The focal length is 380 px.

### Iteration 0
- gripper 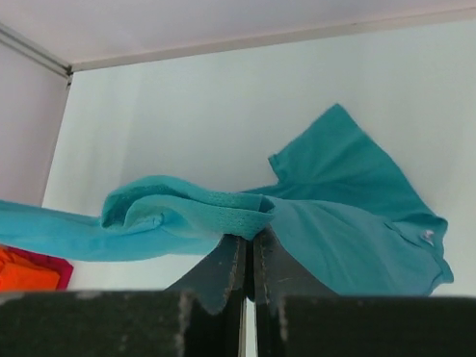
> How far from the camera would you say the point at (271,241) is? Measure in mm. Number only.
111
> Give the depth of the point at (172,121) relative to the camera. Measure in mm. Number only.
748
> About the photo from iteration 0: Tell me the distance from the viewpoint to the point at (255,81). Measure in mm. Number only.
683
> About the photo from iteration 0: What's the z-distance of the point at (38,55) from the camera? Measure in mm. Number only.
899

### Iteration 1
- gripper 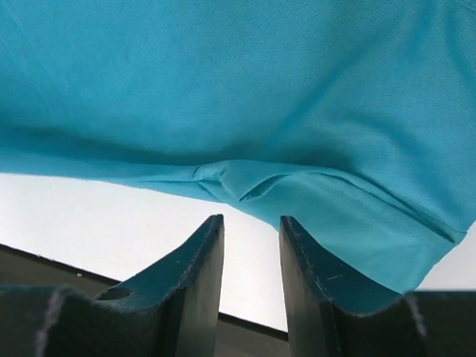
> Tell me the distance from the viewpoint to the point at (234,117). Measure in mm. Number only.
236
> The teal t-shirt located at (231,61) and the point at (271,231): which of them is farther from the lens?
point at (271,231)
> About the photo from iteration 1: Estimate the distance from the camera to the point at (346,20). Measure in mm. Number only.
185
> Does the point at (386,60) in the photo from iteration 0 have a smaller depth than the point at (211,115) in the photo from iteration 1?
Nope
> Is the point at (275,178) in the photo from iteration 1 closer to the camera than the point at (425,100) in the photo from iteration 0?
Yep
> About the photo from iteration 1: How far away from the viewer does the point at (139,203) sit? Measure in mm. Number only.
312
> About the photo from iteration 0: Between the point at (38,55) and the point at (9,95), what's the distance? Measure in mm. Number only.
119
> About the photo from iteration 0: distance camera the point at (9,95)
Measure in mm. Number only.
863
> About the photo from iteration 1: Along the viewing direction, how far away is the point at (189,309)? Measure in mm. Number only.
75
